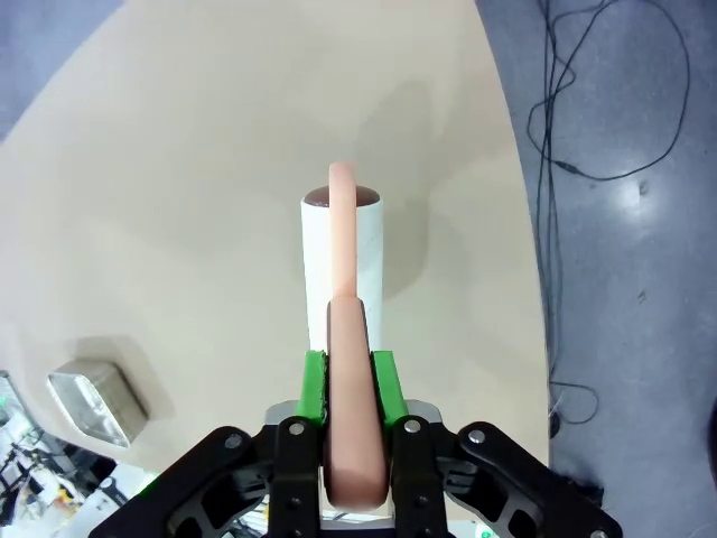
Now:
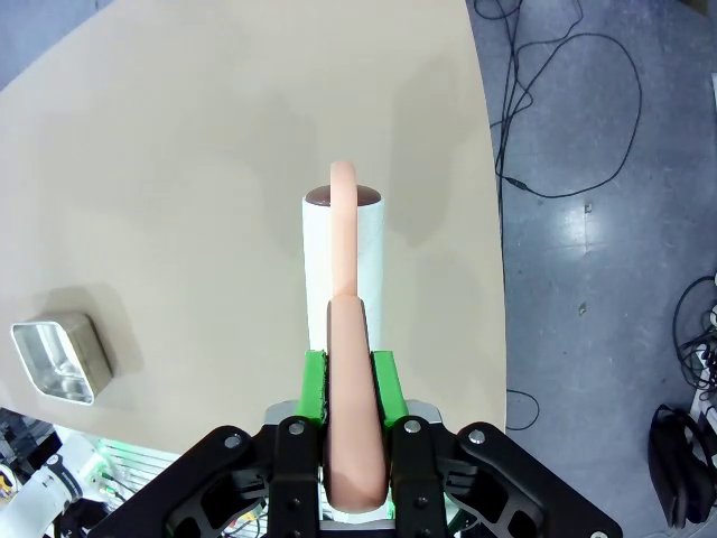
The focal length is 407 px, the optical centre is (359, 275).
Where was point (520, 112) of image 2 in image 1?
[563, 90]
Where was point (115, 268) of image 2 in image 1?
[132, 321]
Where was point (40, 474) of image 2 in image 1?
[95, 498]
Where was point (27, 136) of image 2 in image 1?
[30, 189]
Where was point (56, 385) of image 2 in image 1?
[97, 425]
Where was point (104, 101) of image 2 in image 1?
[91, 153]
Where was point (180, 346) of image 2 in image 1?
[206, 398]
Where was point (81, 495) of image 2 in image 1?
hidden
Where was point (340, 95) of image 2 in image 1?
[331, 131]
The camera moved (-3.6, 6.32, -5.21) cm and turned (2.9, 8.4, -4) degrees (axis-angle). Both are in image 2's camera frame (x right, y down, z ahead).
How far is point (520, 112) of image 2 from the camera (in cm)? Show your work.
Match in image 1: (563, 90)
Lens distortion: too large to triangulate
Depth by eye: about 101.1 cm
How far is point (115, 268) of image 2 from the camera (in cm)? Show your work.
Match in image 1: (132, 321)
Lens distortion: too large to triangulate
Depth by eye: about 43.3 cm
